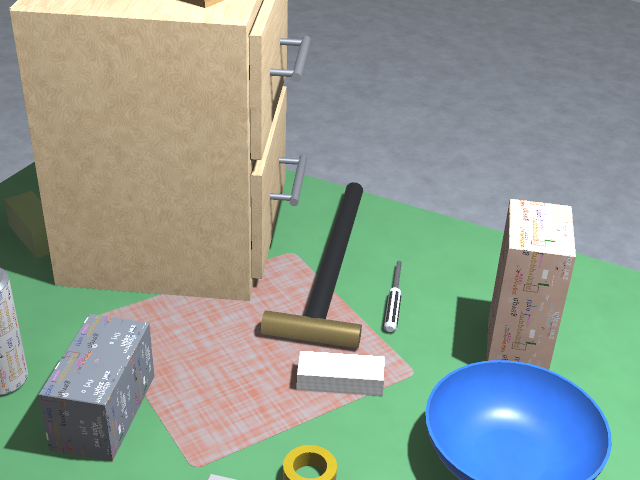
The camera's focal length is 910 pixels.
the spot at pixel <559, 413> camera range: 0.91 m
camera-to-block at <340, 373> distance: 0.94 m
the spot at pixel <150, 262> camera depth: 1.06 m
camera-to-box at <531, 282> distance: 0.91 m
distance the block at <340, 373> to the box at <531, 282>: 0.22 m
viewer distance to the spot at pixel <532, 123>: 3.17 m
